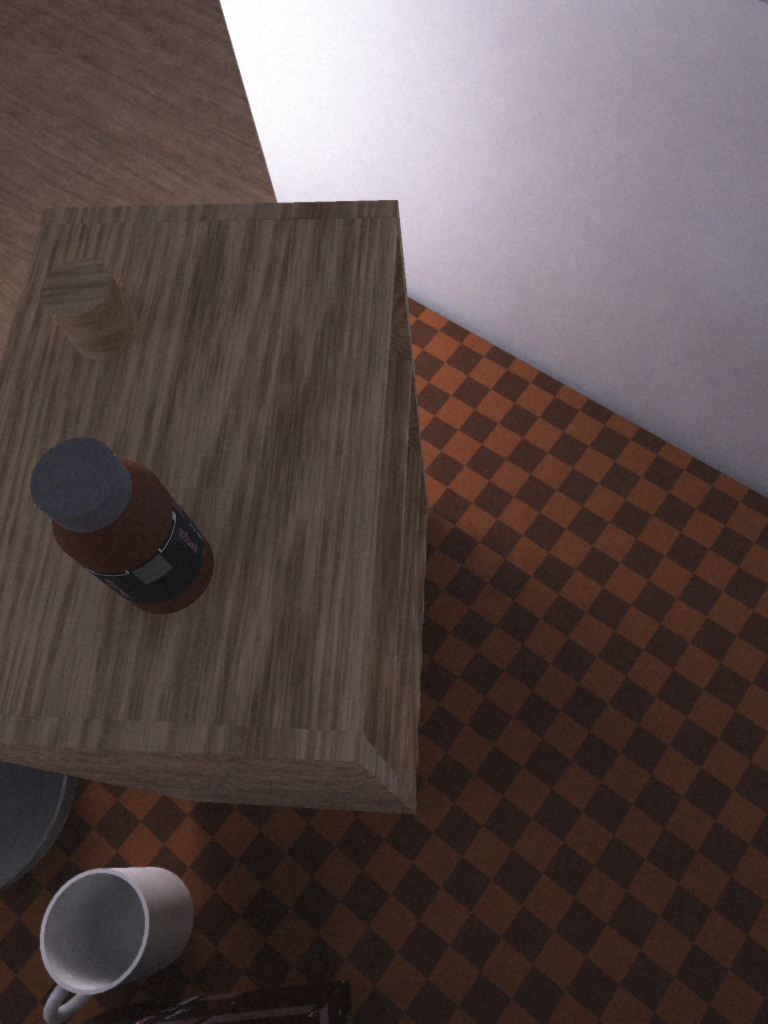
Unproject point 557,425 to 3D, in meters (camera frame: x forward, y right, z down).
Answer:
(0.818, 0.179, -0.089)

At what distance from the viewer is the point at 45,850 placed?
2.087ft

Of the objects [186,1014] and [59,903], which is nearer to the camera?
[186,1014]

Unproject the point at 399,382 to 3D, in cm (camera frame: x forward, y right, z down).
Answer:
(53.2, 1.0, -8.7)

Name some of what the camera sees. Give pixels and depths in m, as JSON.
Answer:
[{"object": "mug", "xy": [111, 932], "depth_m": 0.662}]

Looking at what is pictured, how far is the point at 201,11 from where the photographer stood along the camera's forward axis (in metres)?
2.203

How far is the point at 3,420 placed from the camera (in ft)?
1.278

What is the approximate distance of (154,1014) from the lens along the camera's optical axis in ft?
1.873

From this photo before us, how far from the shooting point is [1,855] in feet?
2.258

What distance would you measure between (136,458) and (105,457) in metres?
0.109

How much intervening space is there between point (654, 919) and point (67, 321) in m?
0.611

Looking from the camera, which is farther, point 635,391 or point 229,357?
point 635,391

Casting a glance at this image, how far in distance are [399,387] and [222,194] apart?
5.251 feet

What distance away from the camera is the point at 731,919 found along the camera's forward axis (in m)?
0.628

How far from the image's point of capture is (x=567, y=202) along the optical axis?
647 mm

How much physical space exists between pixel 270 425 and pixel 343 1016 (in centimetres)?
46.6

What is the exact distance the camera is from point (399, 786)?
1.653 ft

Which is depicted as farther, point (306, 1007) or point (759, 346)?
point (759, 346)
